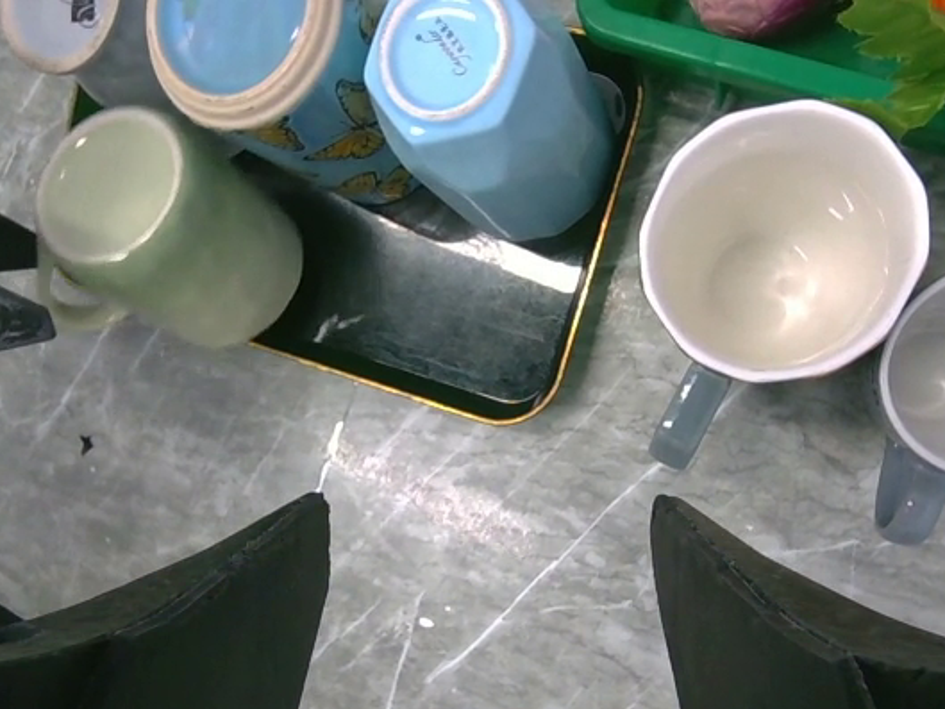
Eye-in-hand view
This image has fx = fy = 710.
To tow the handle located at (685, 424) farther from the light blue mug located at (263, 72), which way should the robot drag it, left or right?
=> right
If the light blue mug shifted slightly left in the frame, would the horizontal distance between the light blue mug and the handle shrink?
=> no
